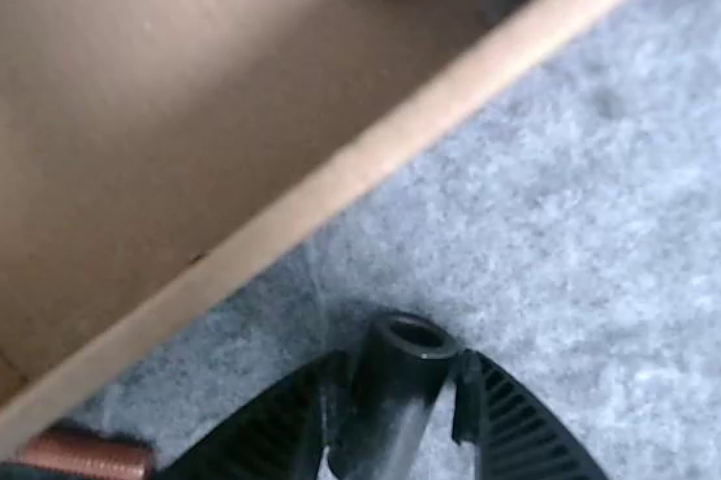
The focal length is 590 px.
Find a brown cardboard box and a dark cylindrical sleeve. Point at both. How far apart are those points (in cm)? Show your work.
Brown cardboard box: at (154, 142), depth: about 11.7 cm
Dark cylindrical sleeve: at (393, 405), depth: about 10.9 cm
Offset in the image plane: about 6.9 cm
Depth offset = 11.7 - 10.9 = 0.8 cm
Total distance = sqrt(offset in the image plane^2 + depth offset^2) = sqrt(6.9^2 + 0.8^2) = 6.9 cm
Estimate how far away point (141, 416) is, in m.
0.138
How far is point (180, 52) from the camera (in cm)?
11.1
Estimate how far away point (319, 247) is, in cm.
12.1
